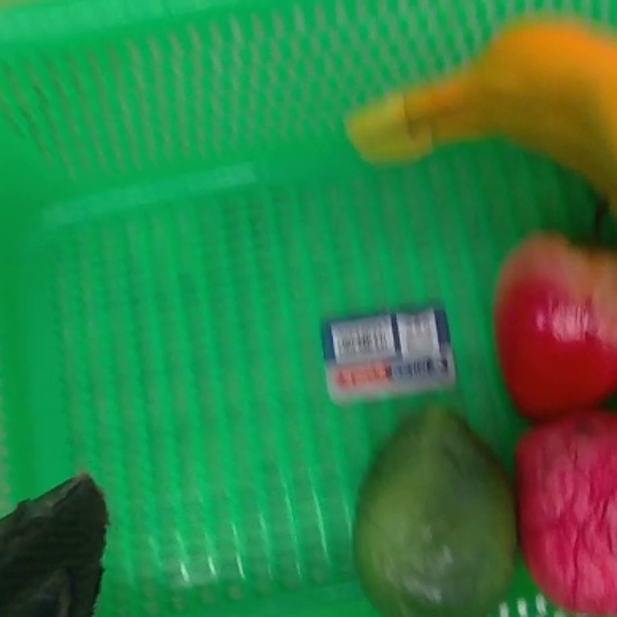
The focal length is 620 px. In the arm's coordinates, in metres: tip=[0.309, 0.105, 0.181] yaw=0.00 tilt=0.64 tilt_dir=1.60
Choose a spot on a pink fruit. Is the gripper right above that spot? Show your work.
Pink fruit: at (598, 511)
Going straight down, the gripper lands at: (392, 447)
Offset right in the image ≈ 0.066 m
Offset up in the image ≈ -0.019 m
Image right, in the arm's axes = (cos(yaw), sin(yaw)) = (cos(0.00), sin(0.00)) = (1.000, 0.000)
Image up, in the arm's axes = (-sin(yaw), cos(yaw)) = (0.000, 1.000)
Move = offset right × image right + offset up × image up = 0.066 × (1.000, 0.000) + (-0.019) × (0.000, 1.000) = (0.066, -0.019) m
Target = tip + move = (0.309, 0.105) + (0.066, -0.019) = (0.375, 0.086) m
Length of the move = √(0.066² + (-0.019)²) = 0.069 m
Lined up (within 0.02 m)? 0.069 ≥ 0.02, so no
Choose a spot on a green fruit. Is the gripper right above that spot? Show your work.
Green fruit: at (435, 522)
Going straight down, the gripper lands at: (392, 447)
Offset right in the image ≈ 0.014 m
Offset up in the image ≈ -0.024 m
Image right, in the arm's axes = (cos(yaw), sin(yaw)) = (cos(0.00), sin(0.00)) = (1.000, 0.000)
Image up, in the arm's axes = (-sin(yaw), cos(yaw)) = (0.000, 1.000)
Move = offset right × image right + offset up × image up = 0.014 × (1.000, 0.000) + (-0.024) × (0.000, 1.000) = (0.014, -0.024) m
Target = tip + move = (0.309, 0.105) + (0.014, -0.024) = (0.323, 0.081) m
Length of the move = √(0.014² + (-0.024)²) = 0.028 m
Lined up (within 0.02 m)? 0.028 ≥ 0.02, so no
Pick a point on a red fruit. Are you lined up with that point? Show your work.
Red fruit: at (574, 321)
Going straight down, the gripper lands at: (392, 447)
Offset right in the image ≈ 0.065 m
Offset up in the image ≈ 0.044 m
Image right, in the arm's axes = (cos(yaw), sin(yaw)) = (cos(0.00), sin(0.00)) = (1.000, 0.000)
Image up, in the arm's axes = (-sin(yaw), cos(yaw)) = (0.000, 1.000)
Move = offset right × image right + offset up × image up = 0.065 × (1.000, 0.000) + 0.044 × (0.000, 1.000) = (0.065, 0.044) m
Target = tip + move = (0.309, 0.105) + (0.065, 0.044) = (0.374, 0.149) m
Length of the move = √(0.065² + 0.044²) = 0.078 m
Lined up (within 0.02 m)? 0.078 ≥ 0.02, so no
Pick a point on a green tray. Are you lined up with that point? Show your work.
Green tray: at (180, 300)
Going straight down, the gripper lands at: (392, 447)
Offset right in the image ≈ -0.094 m
Offset up in the image ≈ 0.061 m
Image right, in the arm's axes = (cos(yaw), sin(yaw)) = (cos(0.00), sin(0.00)) = (1.000, 0.000)
Image up, in the arm's axes = (-sin(yaw), cos(yaw)) = (0.000, 1.000)
Move = offset right × image right + offset up × image up = -0.094 × (1.000, 0.000) + 0.061 × (0.000, 1.000) = (-0.094, 0.061) m
Target = tip + move = (0.309, 0.105) + (-0.094, 0.061) = (0.215, 0.166) m
Length of the move = √((-0.094)² + 0.061²) = 0.112 m
Lined up (within 0.02 m)? 0.112 ≥ 0.02, so no
